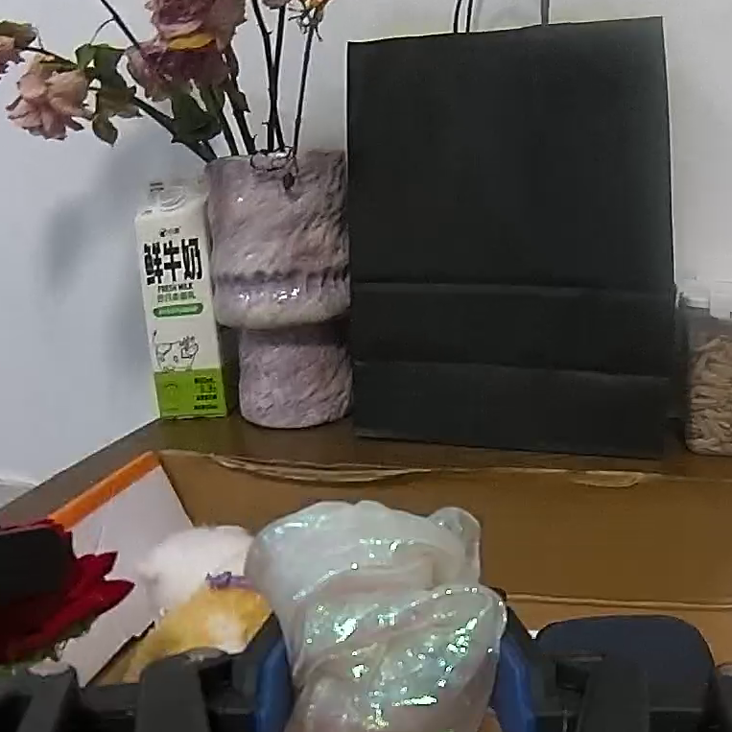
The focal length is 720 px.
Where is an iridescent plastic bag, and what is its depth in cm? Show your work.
Location: (389, 622)
Edge pixels: (288, 651), (497, 651)
Apparent size = 497 − 288 = 209 px
Real size ≈ 3.5 cm
Depth = focal length × real size ÷ apparent size = 720 × 3.5 ÷ 209 = 12.1 cm
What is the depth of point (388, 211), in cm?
52.7
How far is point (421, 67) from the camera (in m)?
0.481
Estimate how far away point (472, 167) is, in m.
0.492
